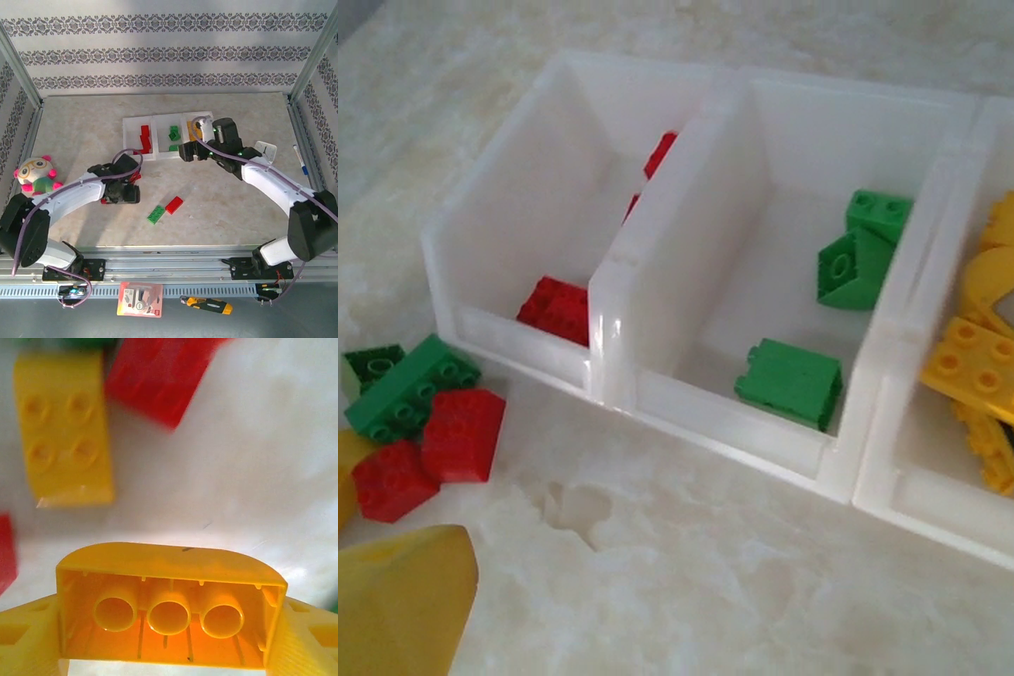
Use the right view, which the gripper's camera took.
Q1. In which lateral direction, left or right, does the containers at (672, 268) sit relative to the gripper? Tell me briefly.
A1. Left, judging by the image.

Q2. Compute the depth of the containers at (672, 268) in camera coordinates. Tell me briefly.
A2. Depth: 26.2 centimetres.

